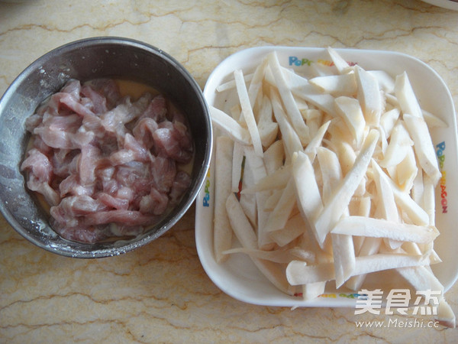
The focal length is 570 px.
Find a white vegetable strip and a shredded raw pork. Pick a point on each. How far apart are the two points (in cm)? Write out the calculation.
White vegetable strip: pixel (361, 267), depth ≈ 39.1 cm
Shredded raw pork: pixel (106, 160), depth ≈ 42.0 cm
Offset across the image ≈ 19.5 cm
Depth offset = 42.0 − 39.1 = 2.9 cm
Straight-line distance = √(offset across the image² + depth offset²) = √(19.5² + 2.9²) = 19.7 cm
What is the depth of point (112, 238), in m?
0.423
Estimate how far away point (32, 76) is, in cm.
41.4
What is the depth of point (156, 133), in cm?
41.4
